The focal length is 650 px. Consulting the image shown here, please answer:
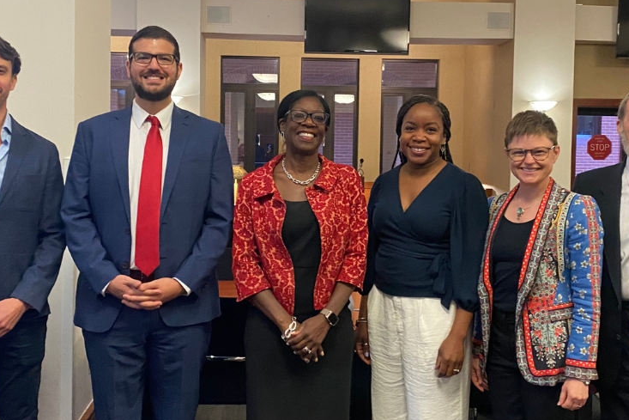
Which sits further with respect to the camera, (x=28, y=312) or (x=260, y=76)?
(x=260, y=76)

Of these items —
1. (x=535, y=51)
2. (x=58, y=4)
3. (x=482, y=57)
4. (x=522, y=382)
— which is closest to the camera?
(x=522, y=382)

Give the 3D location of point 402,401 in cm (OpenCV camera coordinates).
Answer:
(32, 68, 233)

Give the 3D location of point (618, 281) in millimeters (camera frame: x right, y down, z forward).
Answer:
(1001, 234, 2122)

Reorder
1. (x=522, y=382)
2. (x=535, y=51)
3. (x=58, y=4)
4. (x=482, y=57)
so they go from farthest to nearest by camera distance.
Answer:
(x=482, y=57) → (x=535, y=51) → (x=58, y=4) → (x=522, y=382)

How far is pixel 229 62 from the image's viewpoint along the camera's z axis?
12036mm

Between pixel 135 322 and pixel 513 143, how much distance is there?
4.59 feet

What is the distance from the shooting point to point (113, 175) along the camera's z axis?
7.23ft

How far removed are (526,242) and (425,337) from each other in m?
0.47

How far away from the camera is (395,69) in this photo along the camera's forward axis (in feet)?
40.6

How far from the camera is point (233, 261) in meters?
2.27

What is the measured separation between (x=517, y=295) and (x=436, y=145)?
0.58 meters

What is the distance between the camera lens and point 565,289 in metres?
2.06

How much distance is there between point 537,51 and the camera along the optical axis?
8581 millimetres

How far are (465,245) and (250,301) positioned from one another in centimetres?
78

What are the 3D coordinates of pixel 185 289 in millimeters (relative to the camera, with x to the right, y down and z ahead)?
(-427, 265, 2181)

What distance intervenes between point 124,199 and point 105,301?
345 millimetres

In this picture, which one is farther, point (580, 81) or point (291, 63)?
point (291, 63)

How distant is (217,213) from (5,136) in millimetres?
829

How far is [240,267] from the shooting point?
2240mm

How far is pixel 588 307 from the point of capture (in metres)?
2.02

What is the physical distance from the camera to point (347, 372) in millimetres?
2343
